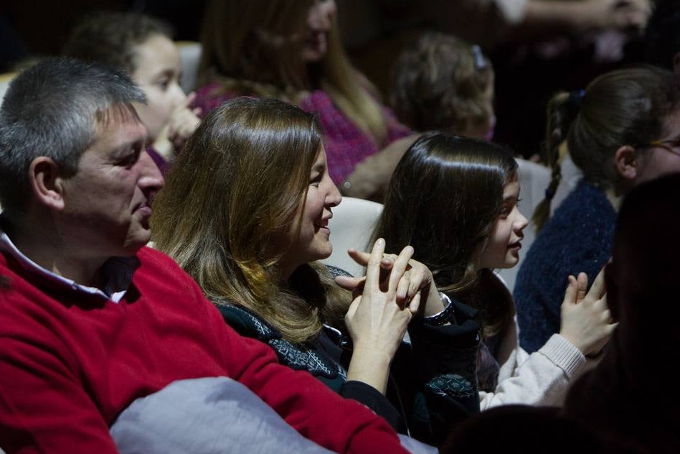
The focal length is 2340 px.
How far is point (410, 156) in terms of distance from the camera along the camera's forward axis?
446cm

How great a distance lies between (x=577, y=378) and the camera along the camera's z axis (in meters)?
2.88

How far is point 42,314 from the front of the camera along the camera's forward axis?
312 centimetres

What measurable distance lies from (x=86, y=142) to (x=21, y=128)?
9 cm

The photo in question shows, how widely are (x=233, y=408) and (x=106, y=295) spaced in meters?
0.38

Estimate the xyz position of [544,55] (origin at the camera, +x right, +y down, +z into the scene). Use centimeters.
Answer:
(67, -56, 765)

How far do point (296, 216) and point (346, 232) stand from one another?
71 cm

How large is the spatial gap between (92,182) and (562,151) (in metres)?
2.47

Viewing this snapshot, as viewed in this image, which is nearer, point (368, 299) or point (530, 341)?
point (368, 299)

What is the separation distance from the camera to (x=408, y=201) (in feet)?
14.4

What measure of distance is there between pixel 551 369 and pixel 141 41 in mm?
2050

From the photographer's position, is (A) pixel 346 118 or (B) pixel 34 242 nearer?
(B) pixel 34 242

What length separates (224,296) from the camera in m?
3.73

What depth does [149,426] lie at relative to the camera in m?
3.04

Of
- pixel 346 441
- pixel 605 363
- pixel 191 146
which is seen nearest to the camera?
pixel 605 363

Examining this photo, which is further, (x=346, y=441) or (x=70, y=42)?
(x=70, y=42)

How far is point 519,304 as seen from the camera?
4.98 m

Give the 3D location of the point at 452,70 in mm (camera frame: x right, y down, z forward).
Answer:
(315, -435, 6519)

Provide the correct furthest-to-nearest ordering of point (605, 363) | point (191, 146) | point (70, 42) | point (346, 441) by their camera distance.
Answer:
1. point (70, 42)
2. point (191, 146)
3. point (346, 441)
4. point (605, 363)

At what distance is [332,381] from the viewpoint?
3.71 m

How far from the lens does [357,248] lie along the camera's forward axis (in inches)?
178

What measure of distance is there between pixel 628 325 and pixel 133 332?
86 cm

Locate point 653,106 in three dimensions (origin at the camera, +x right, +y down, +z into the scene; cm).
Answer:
(69, -27, 518)
